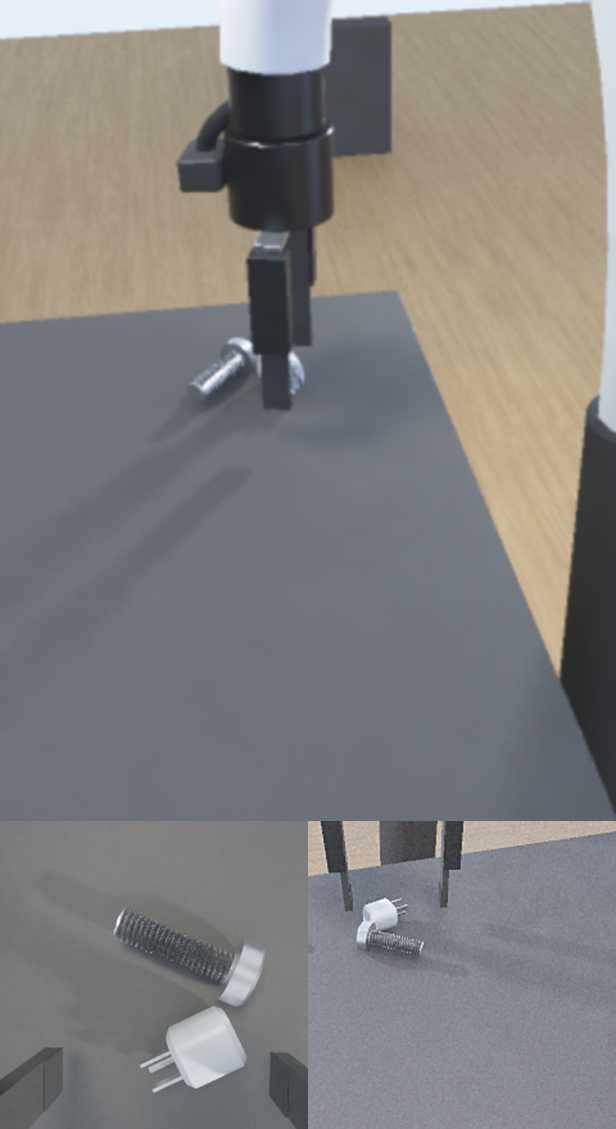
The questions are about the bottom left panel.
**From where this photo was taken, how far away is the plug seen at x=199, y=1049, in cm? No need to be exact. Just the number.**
14

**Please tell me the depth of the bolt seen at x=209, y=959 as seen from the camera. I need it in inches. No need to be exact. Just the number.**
6

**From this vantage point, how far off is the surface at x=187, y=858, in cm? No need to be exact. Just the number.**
17

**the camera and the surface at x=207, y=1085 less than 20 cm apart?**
yep

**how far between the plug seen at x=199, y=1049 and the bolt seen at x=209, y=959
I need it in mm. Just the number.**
40

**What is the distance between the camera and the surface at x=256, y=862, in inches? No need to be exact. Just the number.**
6

